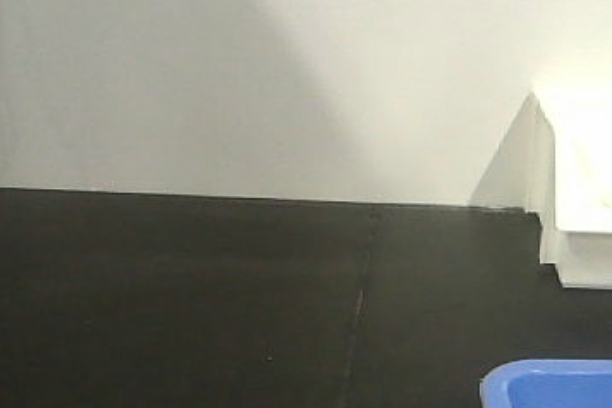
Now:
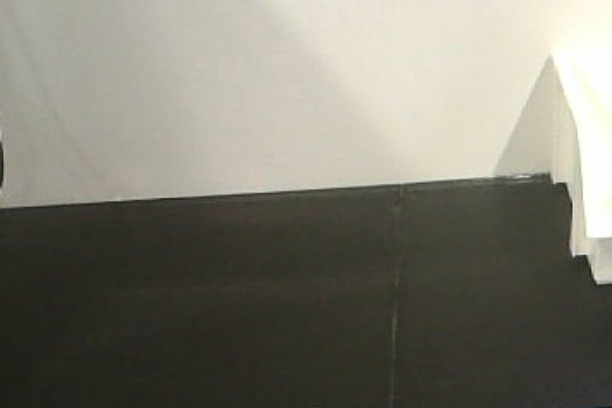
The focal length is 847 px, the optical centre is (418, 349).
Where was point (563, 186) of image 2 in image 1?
[534, 215]
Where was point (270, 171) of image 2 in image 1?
[249, 176]
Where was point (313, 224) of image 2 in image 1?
[287, 224]
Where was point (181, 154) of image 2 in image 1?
[163, 149]
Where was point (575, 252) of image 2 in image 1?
[543, 260]
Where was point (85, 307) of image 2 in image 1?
[44, 263]
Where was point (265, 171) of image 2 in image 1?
[244, 175]
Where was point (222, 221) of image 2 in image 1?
[195, 214]
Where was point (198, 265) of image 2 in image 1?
[166, 243]
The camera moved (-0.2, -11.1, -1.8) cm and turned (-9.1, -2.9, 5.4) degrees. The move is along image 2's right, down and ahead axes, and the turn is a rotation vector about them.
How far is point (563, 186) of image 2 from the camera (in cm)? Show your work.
Same point in image 1: (534, 215)
Lens distortion: small
Without the rotation = (534, 215) rotated by (9.1, 2.9, -5.4) degrees = (563, 58)
Shift in y = 58 - 186 = -128 px
Pixels from centre = 58 - 349 = -291 px
Depth = (focal length * move down - pixels from centre * move ahead) / shift = (847 * (-11.1) - (-291) * (-1.8)) / (-128) = (-9401.7 - 523.8) / (-128) = -9925.5 / (-128) = 77.5 cm
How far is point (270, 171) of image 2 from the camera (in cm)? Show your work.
Same point in image 1: (249, 176)
Lens distortion: small
Without the rotation = (249, 176) rotated by (9.1, 2.9, -5.4) degrees = (264, 48)
Shift in y = 48 - 171 = -123 px
Pixels from centre = 48 - 349 = -301 px
Depth = (focal length * move down - pixels from centre * move ahead) / shift = (847 * (-11.1) - (-301) * (-1.8)) / (-123) = (-9401.7 - 541.8) / (-123) = -9943.5 / (-123) = 80.8 cm
